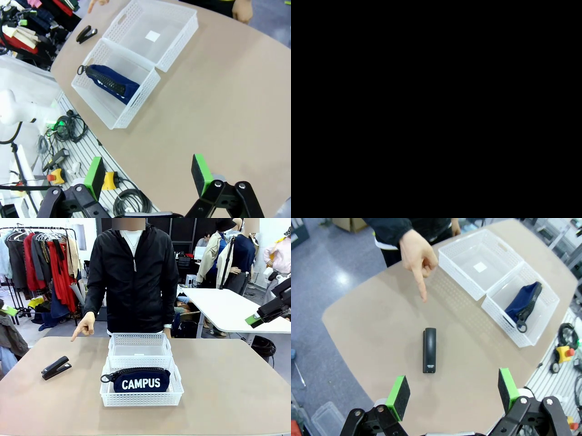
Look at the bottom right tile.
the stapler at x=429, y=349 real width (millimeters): 32
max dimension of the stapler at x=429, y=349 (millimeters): 115
